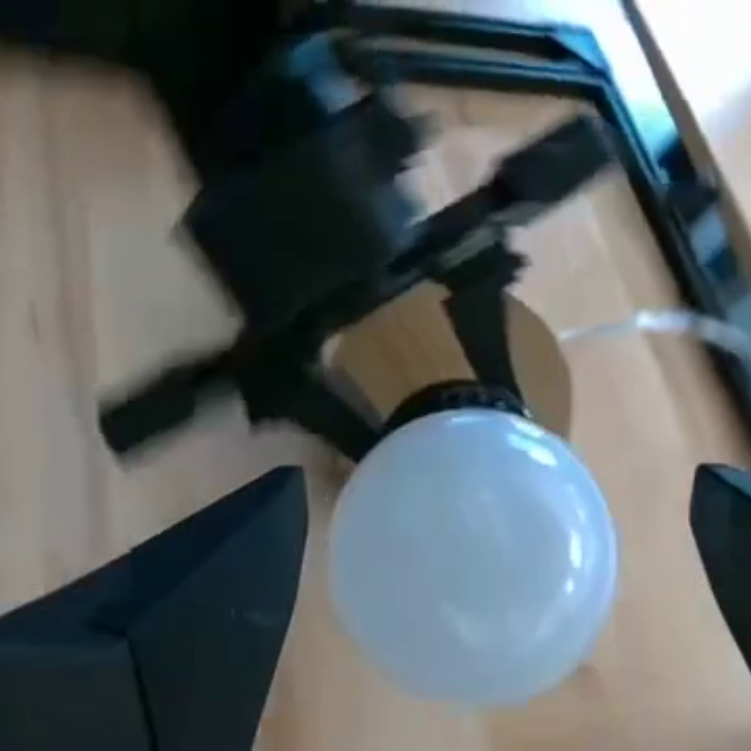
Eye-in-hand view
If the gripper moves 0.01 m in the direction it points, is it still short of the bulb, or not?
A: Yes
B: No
A
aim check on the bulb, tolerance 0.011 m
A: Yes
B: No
B
